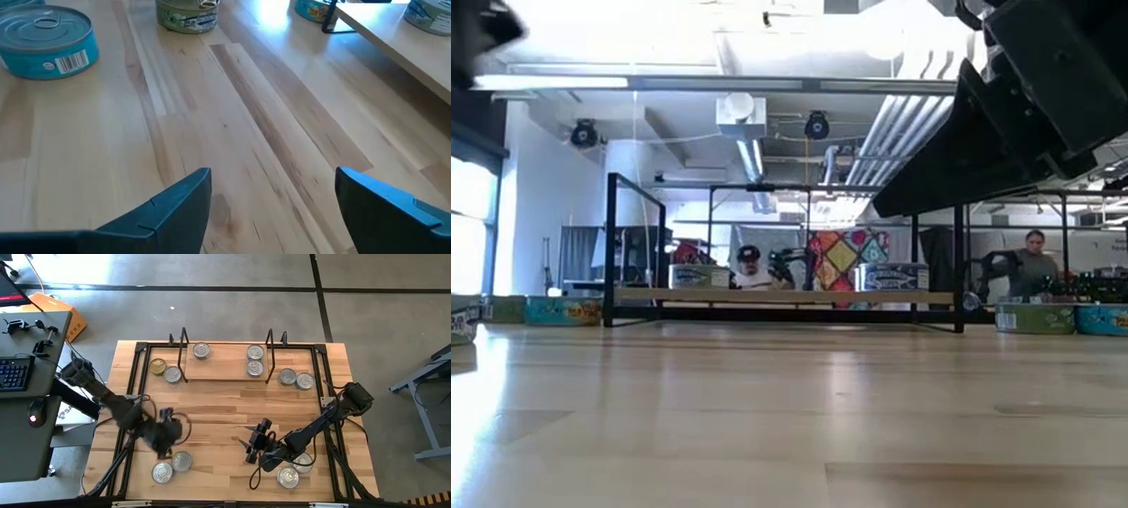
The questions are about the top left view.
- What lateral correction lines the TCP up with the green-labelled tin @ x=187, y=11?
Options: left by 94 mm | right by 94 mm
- left by 94 mm
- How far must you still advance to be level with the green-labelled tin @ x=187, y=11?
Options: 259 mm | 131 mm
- 259 mm
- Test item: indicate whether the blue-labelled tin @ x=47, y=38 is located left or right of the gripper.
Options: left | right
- left
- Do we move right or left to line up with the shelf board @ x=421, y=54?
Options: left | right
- right
